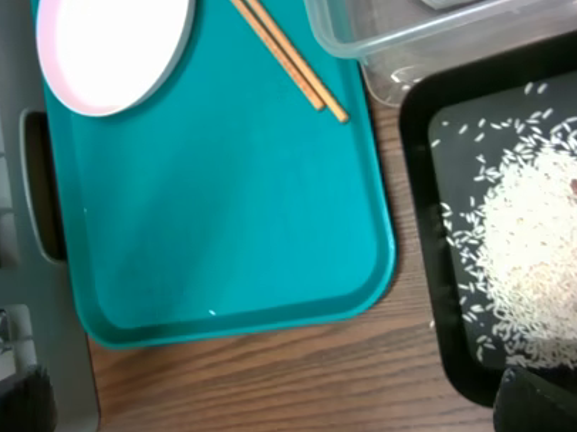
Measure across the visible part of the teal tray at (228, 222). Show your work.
Real size ~ 27.1 cm
Edge pixels: (196, 3), (243, 333)
Size in pixels = sqrt((243 - 196)**2 + (333 - 3)**2) = 333 px
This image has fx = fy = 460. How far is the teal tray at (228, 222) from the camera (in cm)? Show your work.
Depth = focal length * real size / size in pixels = 460 * 27.1 / 333 = 37.4 cm
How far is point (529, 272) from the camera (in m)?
0.27
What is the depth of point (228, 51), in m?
0.37
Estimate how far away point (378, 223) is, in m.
0.31
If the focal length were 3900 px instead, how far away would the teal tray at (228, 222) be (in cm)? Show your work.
Depth = focal length * real size / size in pixels = 3900 * 27.1 / 333 = 317.4 cm
